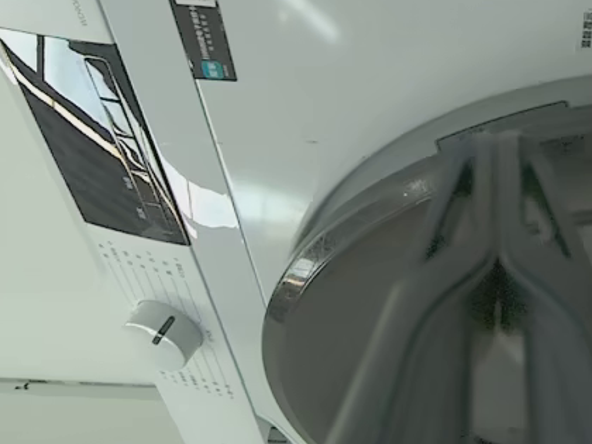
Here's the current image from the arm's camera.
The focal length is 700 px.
[INFO] the surface at (59, 368) z distance from camera: 1.891 meters.
[INFO] the surface at (3, 159) depth (from camera): 1.422 meters.
[INFO] closest to lens, the surface at (331, 300) or the surface at (554, 78): The surface at (554, 78).
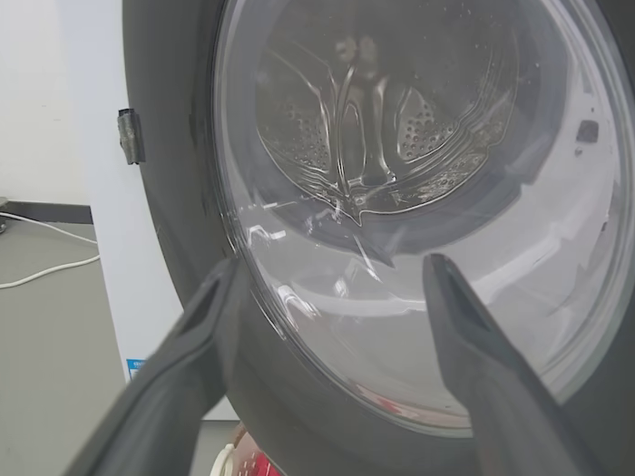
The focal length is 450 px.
[INFO] the surface at (49, 139) z distance from camera: 1.035 meters.
[INFO] the surface at (95, 154) depth (from camera): 0.440 meters.
[INFO] closest to lens, the surface at (105, 13) or the surface at (122, 203): The surface at (105, 13).
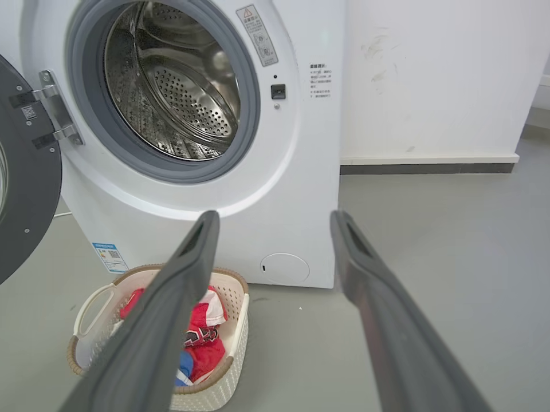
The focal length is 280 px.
[INFO] the surface at (145, 225) z distance from camera: 0.629 meters.
[INFO] the surface at (356, 23) depth (from camera): 0.830 meters.
[INFO] closest to lens, the surface at (545, 18) or the surface at (66, 384): The surface at (66, 384).
